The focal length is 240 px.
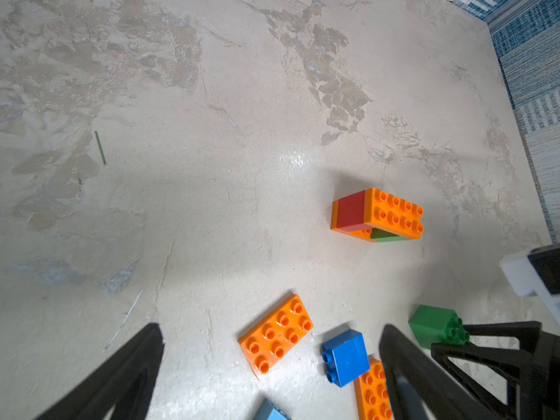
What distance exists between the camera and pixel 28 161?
6.22 inches

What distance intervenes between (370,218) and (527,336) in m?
0.195

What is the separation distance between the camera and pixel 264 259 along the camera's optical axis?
218 millimetres

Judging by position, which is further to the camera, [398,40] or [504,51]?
[504,51]

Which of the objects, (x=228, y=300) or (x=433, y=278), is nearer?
(x=228, y=300)

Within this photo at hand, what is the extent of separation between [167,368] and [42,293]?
95mm

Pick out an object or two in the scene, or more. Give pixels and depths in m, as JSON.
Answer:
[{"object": "green brick", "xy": [433, 325], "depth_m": 0.259}]

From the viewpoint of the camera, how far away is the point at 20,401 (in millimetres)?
137

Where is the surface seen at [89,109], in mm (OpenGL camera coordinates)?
(-151, 74, -179)

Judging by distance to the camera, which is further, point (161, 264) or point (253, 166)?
point (253, 166)

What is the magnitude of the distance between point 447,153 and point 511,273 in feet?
0.732

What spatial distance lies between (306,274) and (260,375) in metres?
0.088

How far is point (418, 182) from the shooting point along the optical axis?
0.337 m

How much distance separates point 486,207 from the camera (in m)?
0.403

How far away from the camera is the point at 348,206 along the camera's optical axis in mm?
241

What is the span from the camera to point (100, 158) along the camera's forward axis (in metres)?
0.177

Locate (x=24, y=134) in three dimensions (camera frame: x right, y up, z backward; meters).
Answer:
(-0.182, 0.050, -0.159)

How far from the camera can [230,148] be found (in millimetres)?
224
